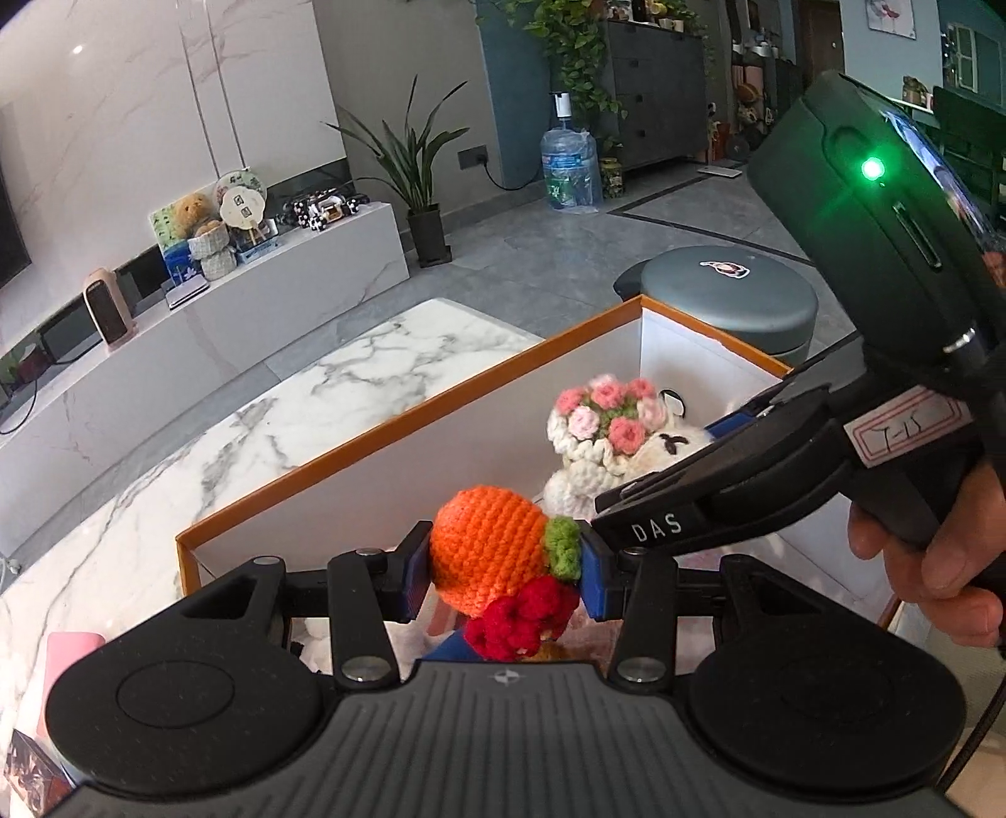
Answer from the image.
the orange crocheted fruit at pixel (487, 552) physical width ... 1.3 inches
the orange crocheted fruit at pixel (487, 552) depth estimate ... 4.9 inches
